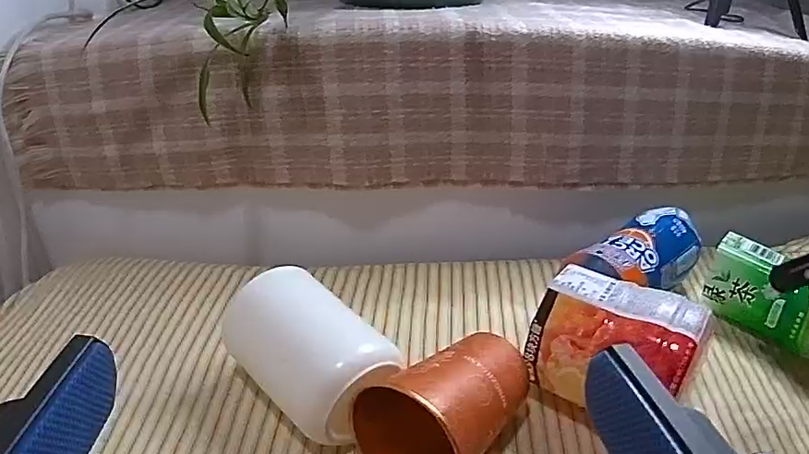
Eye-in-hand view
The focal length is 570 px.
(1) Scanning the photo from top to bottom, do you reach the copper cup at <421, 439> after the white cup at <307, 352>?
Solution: yes
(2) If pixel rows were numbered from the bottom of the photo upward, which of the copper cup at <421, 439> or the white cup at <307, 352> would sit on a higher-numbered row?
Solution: the white cup
